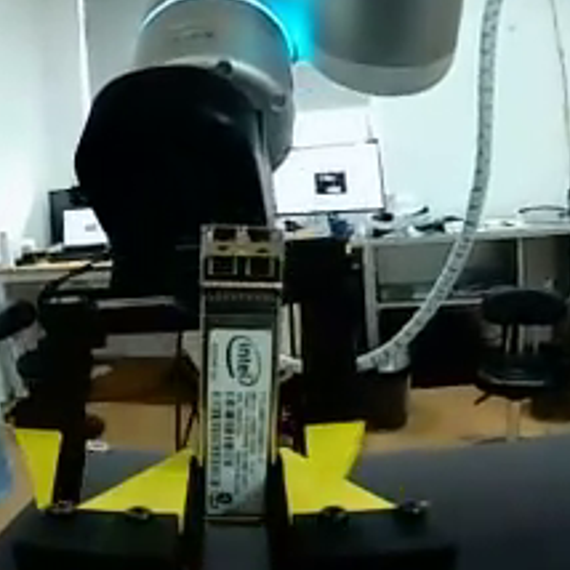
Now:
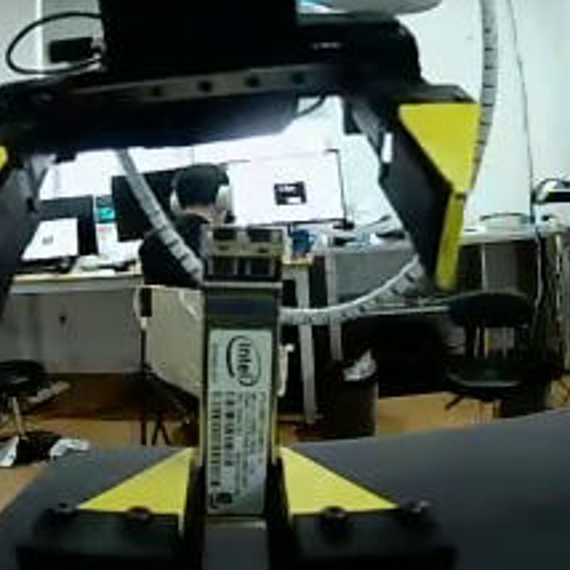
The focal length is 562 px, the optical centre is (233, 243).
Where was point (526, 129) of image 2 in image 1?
[566, 121]
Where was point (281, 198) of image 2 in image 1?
[321, 187]
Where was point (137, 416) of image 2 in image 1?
[174, 401]
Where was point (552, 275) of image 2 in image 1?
out of view
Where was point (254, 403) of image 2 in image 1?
moved
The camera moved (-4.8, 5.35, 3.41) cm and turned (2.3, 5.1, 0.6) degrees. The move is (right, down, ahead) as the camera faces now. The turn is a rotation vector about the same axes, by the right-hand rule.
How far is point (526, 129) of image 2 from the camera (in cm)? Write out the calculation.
Same point in image 1: (566, 121)
Lens distortion: too large to triangulate
Depth ~ 263.3 cm
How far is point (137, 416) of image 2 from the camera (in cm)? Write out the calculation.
Same point in image 1: (174, 401)
Lens distortion: too large to triangulate
Depth ~ 264.7 cm
